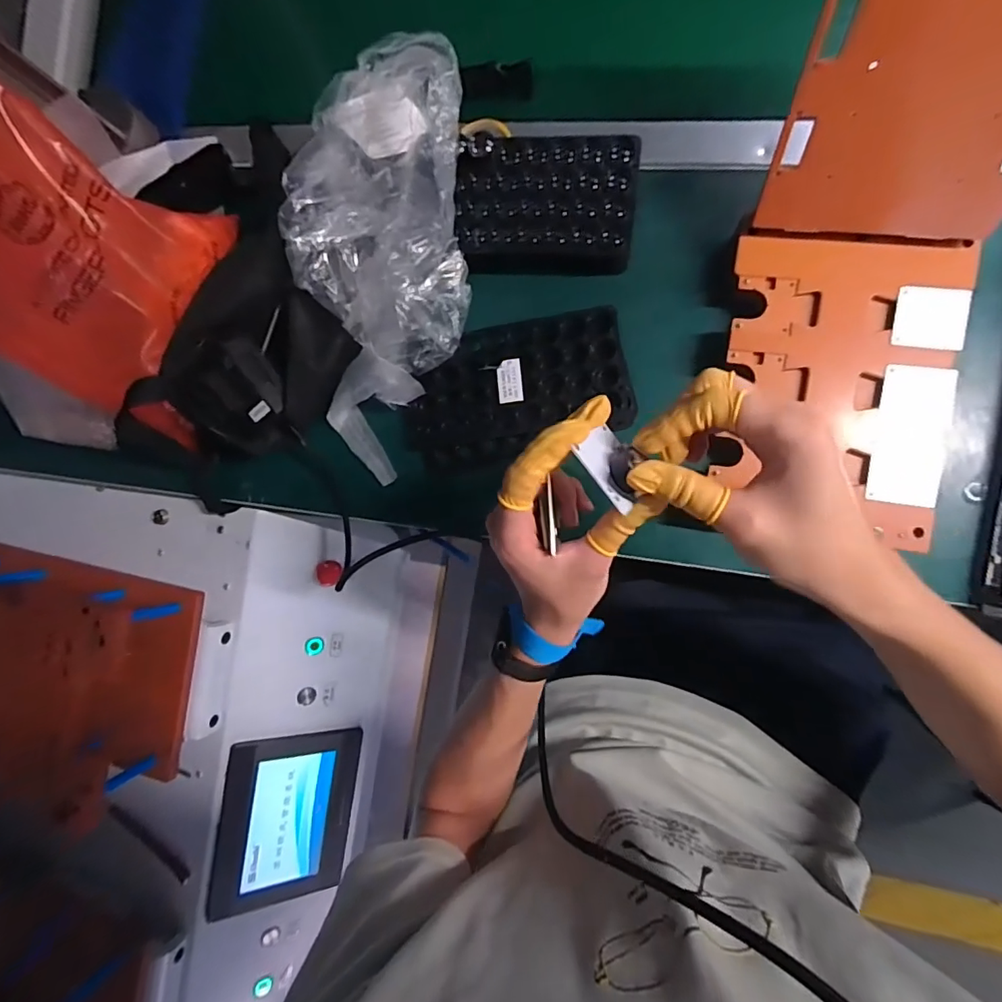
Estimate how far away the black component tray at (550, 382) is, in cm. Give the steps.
Edges: (403, 417), (628, 367)
Real size ≈ 21.7 cm
Apparent size = sqrt((628 - 403)^2 + (417 - 367)^2) = 230 px
Focal length ≈ 510 px
Distance = focal length * real size / apparent size = 510 * 21.7 / 230 = 48.1 cm
